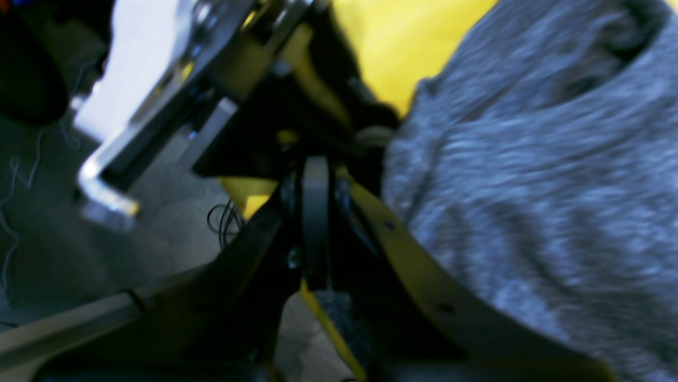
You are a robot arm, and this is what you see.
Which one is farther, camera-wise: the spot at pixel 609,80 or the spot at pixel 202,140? spot at pixel 609,80
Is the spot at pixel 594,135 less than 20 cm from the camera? Yep.
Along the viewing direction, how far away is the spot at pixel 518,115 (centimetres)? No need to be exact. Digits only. 15
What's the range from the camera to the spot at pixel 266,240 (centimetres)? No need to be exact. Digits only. 8
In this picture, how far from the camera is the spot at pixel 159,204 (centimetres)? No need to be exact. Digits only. 102
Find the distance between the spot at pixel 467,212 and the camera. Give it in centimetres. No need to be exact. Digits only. 15
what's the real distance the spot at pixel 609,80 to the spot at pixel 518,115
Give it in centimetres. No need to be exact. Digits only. 4
